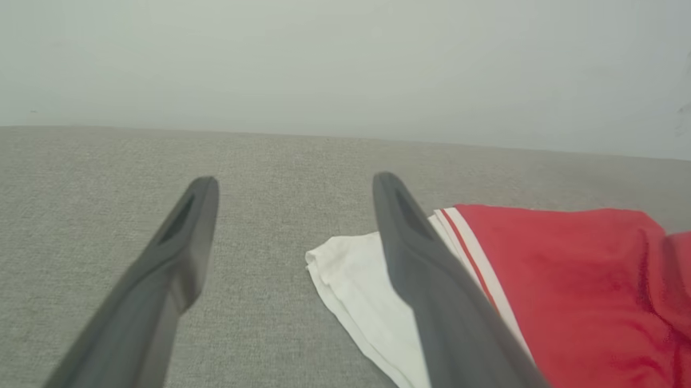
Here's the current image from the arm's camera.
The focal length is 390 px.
what is distance of point (352, 11) to the camera
That's 21.6 in.

Between point (413, 287) and point (91, 2), which is further from where the shot was taken?
Point (91, 2) is farther.

what depth is point (462, 142) at
Close to 27.5 in.

Distance of point (156, 217) from the lens?
Around 11.6 in.

